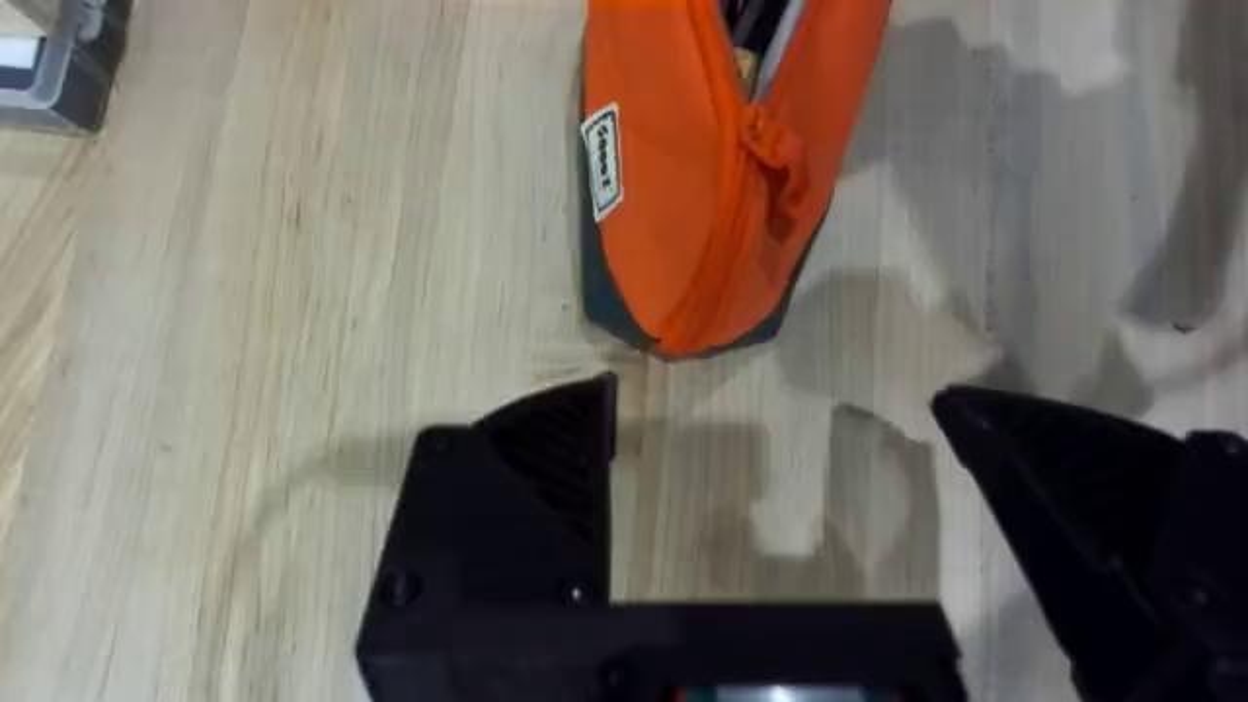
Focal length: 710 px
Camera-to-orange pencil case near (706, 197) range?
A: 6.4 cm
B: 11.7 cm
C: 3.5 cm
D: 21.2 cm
D

